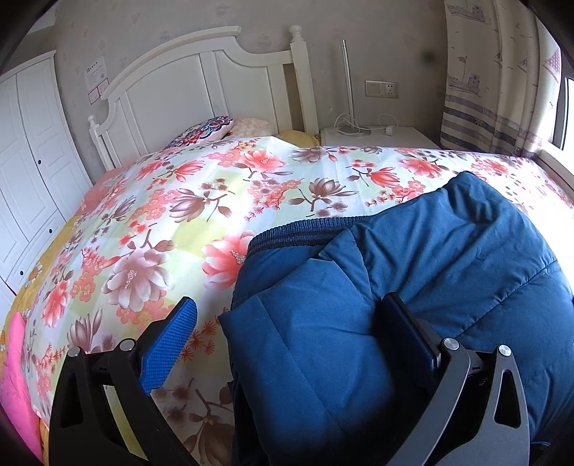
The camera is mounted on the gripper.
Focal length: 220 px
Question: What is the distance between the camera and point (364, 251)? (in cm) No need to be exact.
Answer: Point (364, 251) sits about 11 centimeters away.

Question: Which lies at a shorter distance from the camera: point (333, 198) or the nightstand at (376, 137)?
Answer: Pretty sure it's point (333, 198).

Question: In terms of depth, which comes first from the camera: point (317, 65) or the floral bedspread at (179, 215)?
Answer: The floral bedspread at (179, 215), by the look of it.

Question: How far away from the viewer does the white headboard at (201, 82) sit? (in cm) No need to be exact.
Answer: Depth: 89 centimeters.

